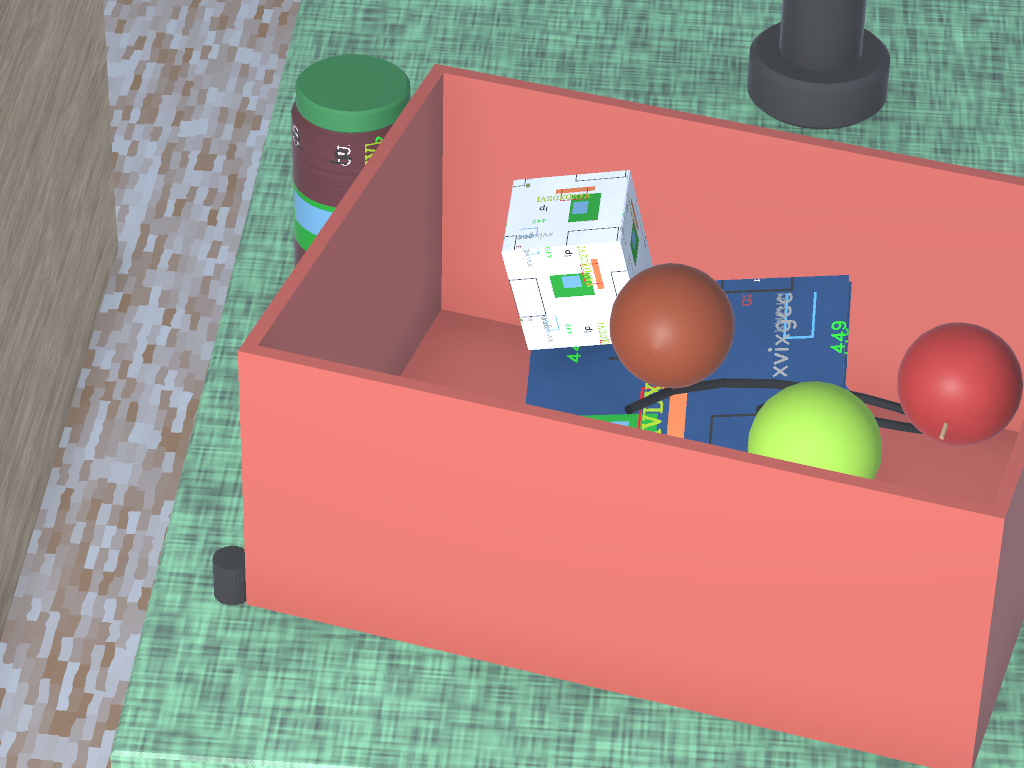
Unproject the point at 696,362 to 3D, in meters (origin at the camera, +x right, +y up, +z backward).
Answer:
(0.097, 0.011, -1.827)

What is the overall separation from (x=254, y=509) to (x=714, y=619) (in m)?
0.253

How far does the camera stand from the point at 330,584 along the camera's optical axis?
6.076 ft

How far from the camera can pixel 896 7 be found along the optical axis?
240.4 cm

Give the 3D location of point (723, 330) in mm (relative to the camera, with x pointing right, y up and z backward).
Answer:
(111, 28, -1831)

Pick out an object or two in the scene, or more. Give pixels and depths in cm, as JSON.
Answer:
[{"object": "cap", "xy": [229, 575], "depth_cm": 186.7}]

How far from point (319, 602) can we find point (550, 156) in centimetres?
31.5

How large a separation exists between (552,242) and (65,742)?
4.270 ft

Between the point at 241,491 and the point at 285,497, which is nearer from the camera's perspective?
the point at 285,497

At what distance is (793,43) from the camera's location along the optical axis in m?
2.265

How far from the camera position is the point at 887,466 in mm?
1984

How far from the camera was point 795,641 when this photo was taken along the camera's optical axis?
5.803 feet

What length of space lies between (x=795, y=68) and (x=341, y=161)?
38.0cm

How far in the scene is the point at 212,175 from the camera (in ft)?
12.499

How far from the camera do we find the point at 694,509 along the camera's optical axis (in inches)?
68.54

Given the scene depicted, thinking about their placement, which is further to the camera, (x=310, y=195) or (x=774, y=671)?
(x=310, y=195)

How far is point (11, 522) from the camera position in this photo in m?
3.200

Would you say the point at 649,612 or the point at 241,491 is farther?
the point at 241,491
